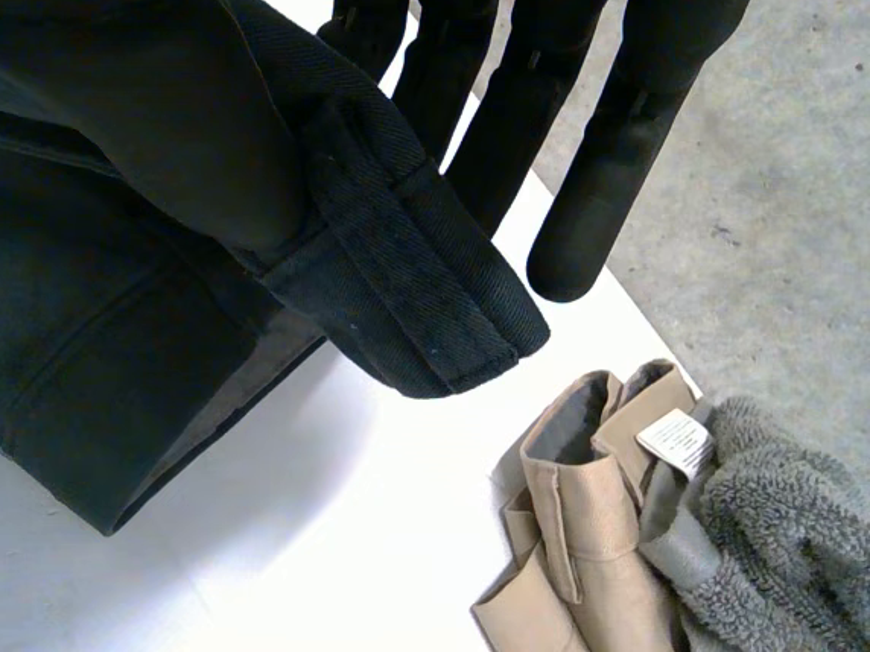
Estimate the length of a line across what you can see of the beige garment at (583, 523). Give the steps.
Real size ~ 3.9 cm
Edge pixels: (541, 534), (635, 511)
Apparent size = sqrt((635 - 541)**2 + (534 - 511)**2) = 97 px
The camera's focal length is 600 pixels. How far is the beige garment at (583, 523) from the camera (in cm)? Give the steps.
Distance = focal length * real size / apparent size = 600 * 3.9 / 97 = 24.1 cm
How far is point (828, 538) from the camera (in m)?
0.205
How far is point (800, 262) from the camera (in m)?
0.538
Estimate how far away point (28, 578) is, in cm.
15.5
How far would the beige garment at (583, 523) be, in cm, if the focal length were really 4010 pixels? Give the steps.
Distance = focal length * real size / apparent size = 4010 * 3.9 / 97 = 161.2 cm
